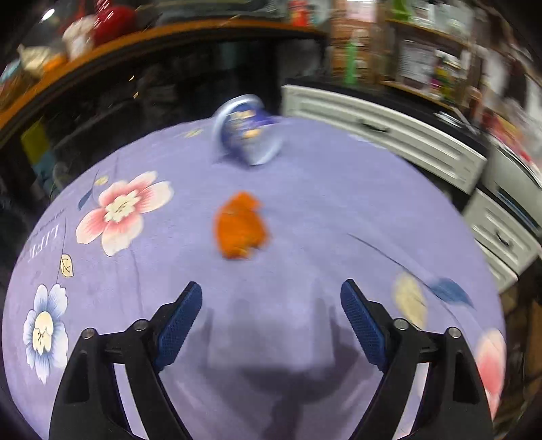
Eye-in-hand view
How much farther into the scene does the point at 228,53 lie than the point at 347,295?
102.1 cm
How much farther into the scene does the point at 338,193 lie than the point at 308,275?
6.4 cm
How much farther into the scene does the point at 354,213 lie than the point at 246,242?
3.3 cm
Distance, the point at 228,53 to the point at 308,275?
168.3 cm
